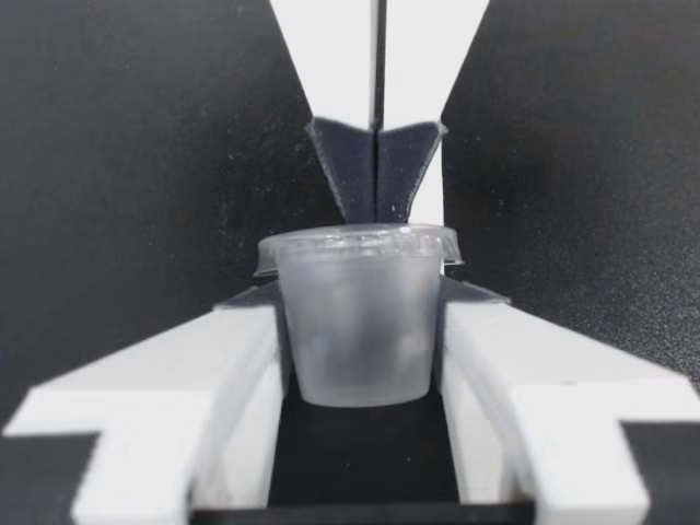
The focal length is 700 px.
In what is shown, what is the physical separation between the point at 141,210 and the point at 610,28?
0.140 metres

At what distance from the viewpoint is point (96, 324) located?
16.7cm

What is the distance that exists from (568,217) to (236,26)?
0.356 feet

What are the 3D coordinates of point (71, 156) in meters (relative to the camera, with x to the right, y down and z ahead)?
(-0.080, -0.027, 0.186)

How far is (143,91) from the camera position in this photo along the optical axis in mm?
194

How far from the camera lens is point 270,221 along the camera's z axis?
0.581 feet

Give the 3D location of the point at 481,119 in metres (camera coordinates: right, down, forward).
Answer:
(0.030, -0.037, 0.188)

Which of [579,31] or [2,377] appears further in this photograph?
[579,31]

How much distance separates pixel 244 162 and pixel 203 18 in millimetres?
51

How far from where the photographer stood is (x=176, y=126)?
7.44 inches

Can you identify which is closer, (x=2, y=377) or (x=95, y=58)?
(x=2, y=377)

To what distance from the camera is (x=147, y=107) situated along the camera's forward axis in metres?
0.192

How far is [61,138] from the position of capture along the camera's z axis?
7.42 inches

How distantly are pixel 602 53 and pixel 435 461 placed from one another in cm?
12.2

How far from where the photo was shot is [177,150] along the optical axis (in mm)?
186

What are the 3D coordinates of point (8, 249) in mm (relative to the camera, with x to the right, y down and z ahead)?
(-91, -2, 175)

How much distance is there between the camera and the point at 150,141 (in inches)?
7.38

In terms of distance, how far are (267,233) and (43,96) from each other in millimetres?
78

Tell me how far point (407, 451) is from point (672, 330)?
68 millimetres

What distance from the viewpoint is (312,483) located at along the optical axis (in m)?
0.152
